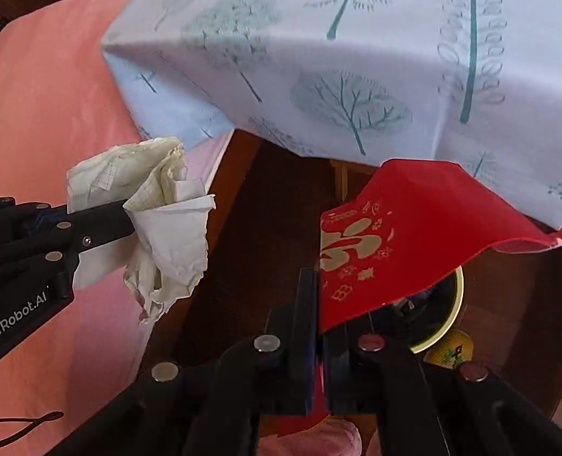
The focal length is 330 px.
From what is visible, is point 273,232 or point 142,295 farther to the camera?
point 273,232

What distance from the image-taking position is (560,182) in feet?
0.624

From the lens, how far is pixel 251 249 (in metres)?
0.862

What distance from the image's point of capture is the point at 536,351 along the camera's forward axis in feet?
1.893

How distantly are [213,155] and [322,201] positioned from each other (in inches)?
12.95

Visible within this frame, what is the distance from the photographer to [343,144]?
301mm

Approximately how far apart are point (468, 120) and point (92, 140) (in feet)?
1.703

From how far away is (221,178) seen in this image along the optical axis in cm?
66.9

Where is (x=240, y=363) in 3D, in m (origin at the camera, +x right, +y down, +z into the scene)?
(-0.010, 0.034, 0.077)

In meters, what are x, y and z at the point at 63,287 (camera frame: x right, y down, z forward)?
(-0.077, 0.023, 0.097)

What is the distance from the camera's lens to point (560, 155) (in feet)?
0.536

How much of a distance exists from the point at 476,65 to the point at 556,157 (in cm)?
10.0

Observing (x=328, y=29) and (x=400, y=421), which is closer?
(x=400, y=421)

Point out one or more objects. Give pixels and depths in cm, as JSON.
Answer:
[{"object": "red envelope", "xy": [415, 219], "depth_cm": 10.1}, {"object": "round bin", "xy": [452, 307], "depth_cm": 47.9}]

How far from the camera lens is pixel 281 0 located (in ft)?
0.646

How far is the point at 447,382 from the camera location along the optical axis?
0.226ft

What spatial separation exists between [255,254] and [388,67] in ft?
2.348

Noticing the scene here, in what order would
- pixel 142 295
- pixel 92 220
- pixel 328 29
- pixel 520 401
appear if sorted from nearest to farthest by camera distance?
pixel 520 401 → pixel 92 220 → pixel 142 295 → pixel 328 29
